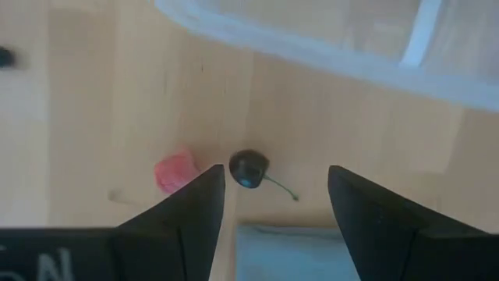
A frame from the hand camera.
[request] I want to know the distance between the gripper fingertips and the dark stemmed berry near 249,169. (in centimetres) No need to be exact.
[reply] 5 centimetres.
